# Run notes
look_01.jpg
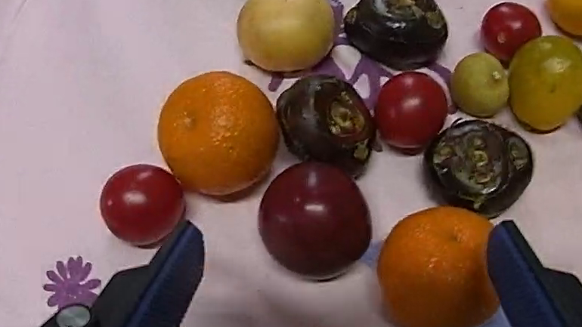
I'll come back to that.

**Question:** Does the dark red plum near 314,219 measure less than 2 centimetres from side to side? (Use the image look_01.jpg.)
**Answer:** No

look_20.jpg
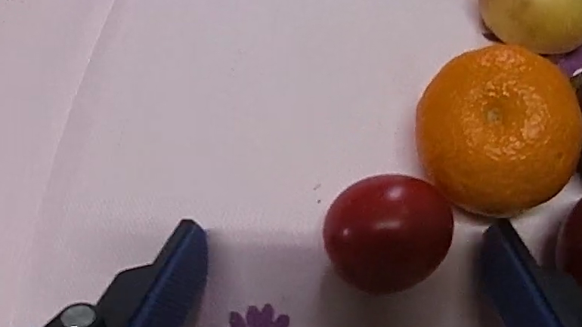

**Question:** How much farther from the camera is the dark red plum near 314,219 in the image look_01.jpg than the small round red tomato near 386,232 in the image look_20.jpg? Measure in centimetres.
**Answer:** 4.0 centimetres

